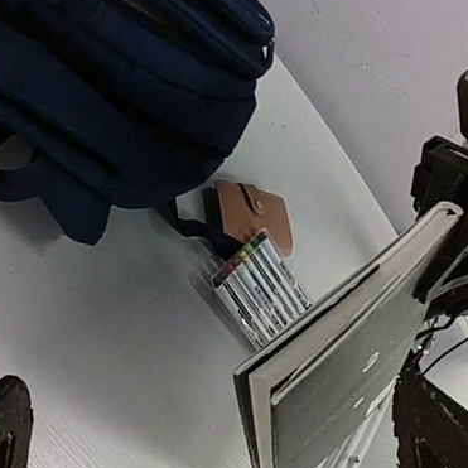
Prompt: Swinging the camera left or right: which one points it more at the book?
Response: Right

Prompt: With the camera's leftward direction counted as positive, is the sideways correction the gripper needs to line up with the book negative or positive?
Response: Negative

